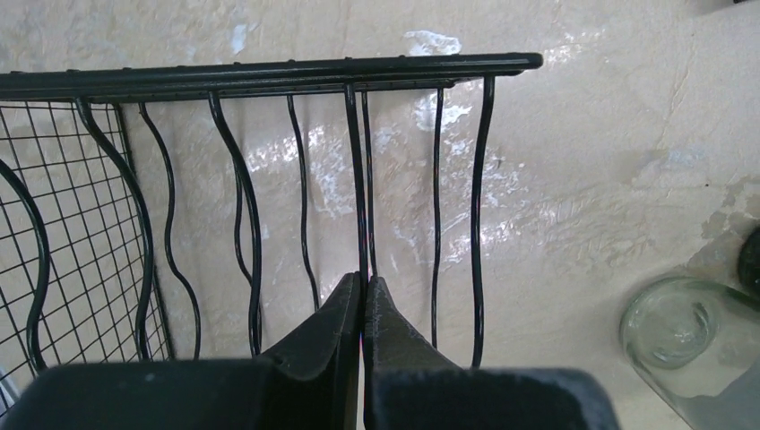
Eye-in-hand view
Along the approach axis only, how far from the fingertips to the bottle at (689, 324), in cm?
4.4 cm more.
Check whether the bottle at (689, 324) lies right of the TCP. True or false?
true
